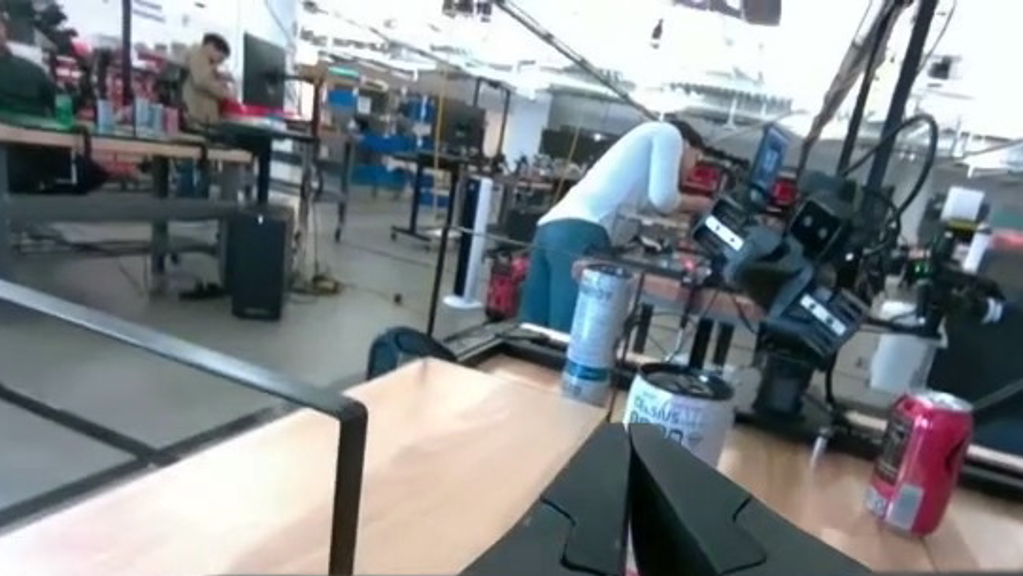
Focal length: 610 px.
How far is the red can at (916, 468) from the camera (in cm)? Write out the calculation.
Actual span ≈ 12.5 cm
Opposite edges: (897, 527), (941, 393)
Apparent span = sqrt((941 - 897)^2 + (527 - 393)^2) = 141 px
Depth = focal length * actual span / apparent span = 610 * 12.5 / 141 = 54.1 cm
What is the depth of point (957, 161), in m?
4.028
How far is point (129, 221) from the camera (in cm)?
315.8
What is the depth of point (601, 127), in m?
4.538
